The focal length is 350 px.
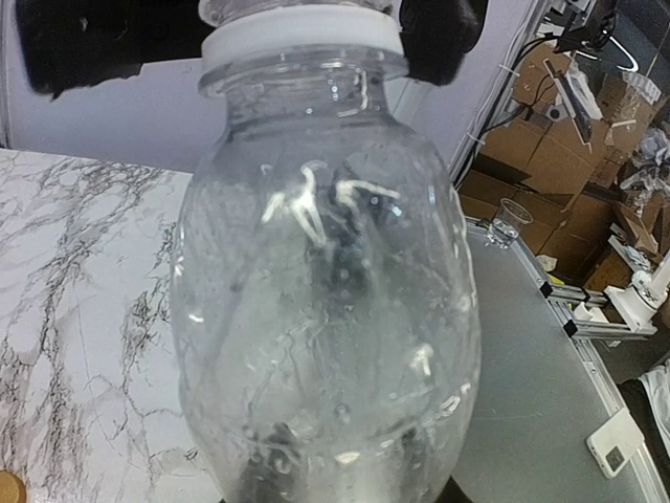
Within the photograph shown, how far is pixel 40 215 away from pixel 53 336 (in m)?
0.236

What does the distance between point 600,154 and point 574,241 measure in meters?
0.753

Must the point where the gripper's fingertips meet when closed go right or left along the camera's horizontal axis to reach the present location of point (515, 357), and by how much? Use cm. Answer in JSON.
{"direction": "right", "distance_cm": 27.2}

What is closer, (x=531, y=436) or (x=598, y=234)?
(x=531, y=436)

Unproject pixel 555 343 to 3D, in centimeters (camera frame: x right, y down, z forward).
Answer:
(39.2, 15.5, 55.5)

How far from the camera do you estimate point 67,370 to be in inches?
10.50

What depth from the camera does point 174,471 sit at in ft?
0.795

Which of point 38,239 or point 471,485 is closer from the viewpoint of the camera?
point 471,485

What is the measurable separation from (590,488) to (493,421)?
0.193 metres

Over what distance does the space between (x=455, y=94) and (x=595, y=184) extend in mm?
2410

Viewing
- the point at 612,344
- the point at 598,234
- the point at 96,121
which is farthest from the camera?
the point at 598,234

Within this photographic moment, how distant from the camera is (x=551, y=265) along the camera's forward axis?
8.412 feet

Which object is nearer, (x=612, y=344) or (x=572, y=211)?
(x=612, y=344)

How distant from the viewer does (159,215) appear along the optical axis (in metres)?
0.484

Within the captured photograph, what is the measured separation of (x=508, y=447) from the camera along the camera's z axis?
1.185 feet

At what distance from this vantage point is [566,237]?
243.7cm

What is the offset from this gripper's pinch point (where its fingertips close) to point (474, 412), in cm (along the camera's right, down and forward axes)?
(16.6, 13.9, 30.0)

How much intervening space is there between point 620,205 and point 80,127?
3.337m

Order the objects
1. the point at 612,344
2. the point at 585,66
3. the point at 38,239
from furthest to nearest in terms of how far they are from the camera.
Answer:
the point at 585,66, the point at 612,344, the point at 38,239

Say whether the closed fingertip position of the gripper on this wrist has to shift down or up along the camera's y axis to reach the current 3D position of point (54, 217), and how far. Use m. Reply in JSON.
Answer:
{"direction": "up", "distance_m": 0.114}

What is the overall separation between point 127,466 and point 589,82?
3.126 meters

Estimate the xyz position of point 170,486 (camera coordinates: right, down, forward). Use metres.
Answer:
(-0.144, 0.191, 0.231)

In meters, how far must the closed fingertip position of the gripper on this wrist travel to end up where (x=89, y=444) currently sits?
0.282

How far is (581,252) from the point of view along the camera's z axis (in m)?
2.557

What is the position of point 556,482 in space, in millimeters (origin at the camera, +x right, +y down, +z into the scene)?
(275, 286, 332)

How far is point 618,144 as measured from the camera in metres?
2.015

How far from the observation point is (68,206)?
16.94 inches
